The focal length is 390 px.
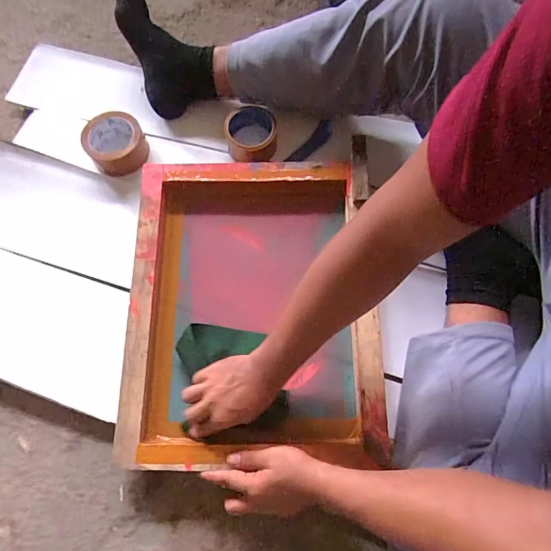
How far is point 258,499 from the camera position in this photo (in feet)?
1.655

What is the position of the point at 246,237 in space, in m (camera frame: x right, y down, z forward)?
(-0.048, -0.063, 0.657)

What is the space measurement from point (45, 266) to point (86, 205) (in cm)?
12.0

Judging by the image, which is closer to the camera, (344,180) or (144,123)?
(344,180)

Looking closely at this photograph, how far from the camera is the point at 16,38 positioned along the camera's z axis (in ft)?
2.647

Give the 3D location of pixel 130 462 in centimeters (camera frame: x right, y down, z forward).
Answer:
(-19.6, 25.3, 53.0)

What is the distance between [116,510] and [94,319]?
280mm

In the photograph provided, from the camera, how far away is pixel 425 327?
603mm

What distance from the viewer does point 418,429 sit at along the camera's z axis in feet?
1.710

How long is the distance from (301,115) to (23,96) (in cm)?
52.1

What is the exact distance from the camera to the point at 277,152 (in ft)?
2.318

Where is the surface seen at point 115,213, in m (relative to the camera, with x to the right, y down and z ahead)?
(-0.272, -0.106, 0.676)

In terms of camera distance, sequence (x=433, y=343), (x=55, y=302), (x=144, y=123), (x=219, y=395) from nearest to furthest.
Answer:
(x=219, y=395)
(x=433, y=343)
(x=55, y=302)
(x=144, y=123)

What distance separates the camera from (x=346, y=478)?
455 mm

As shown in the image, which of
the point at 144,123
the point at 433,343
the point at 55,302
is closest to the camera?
the point at 433,343

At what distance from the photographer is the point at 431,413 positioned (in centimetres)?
52.0

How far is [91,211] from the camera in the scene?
672mm

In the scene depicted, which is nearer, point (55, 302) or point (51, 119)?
point (55, 302)

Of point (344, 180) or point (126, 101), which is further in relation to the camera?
point (126, 101)

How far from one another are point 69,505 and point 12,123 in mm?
667

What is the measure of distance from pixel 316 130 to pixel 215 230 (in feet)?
0.805

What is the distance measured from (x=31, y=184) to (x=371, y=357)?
0.627 metres

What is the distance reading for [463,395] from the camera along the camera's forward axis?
0.507 m
